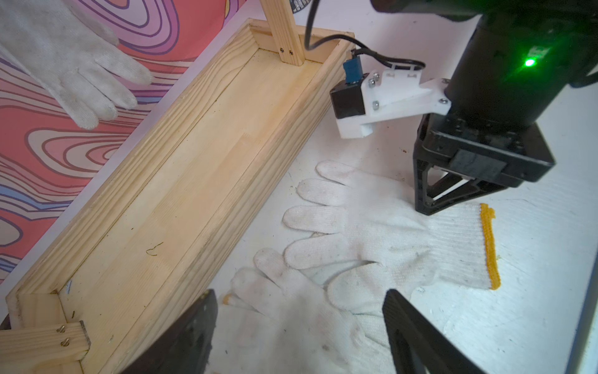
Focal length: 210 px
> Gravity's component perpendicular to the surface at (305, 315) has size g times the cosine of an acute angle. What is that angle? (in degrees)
2°.
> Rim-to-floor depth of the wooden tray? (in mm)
47 mm.
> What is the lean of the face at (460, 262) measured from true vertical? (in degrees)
89°.
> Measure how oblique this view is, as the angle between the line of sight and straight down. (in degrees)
30°.
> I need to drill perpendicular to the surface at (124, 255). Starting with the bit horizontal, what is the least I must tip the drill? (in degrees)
89°.
